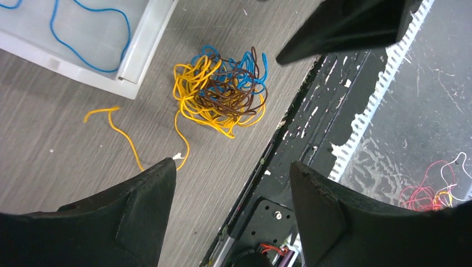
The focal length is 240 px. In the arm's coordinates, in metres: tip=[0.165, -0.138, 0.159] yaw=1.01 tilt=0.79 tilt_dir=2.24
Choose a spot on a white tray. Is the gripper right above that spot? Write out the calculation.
White tray: at (94, 31)
Where the gripper would land: (193, 133)
Error right in the picture ~ -0.097 m
Error up in the picture ~ 0.108 m
Picture right, in the arm's axes = (cos(yaw), sin(yaw)) = (cos(1.01), sin(1.01)) = (0.532, 0.847)
Picture up, in the arm's axes = (-sin(yaw), cos(yaw)) = (-0.847, 0.532)
Move = error right * picture right + error up * picture up = -0.097 * (0.532, 0.847) + 0.108 * (-0.847, 0.532) = (-0.143, -0.025) m
Target = tip + move = (0.165, -0.138) + (-0.143, -0.025) = (0.022, -0.163) m
Distance to move = sqrt((-0.143)**2 + (-0.025)**2) = 0.145 m
Lined up (within 0.02 m)? 0.145 >= 0.02, so no
